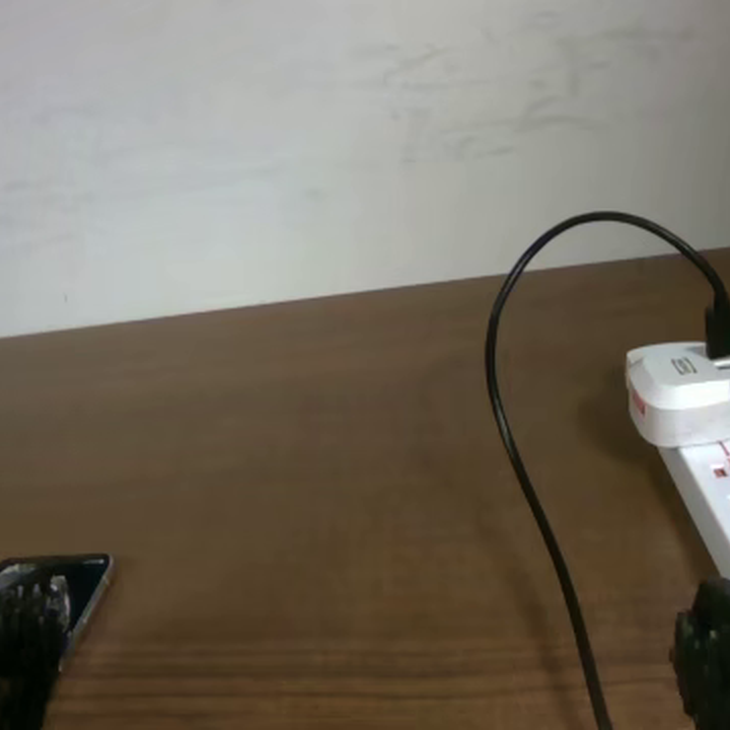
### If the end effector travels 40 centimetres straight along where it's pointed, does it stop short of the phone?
nope

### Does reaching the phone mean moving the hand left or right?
left

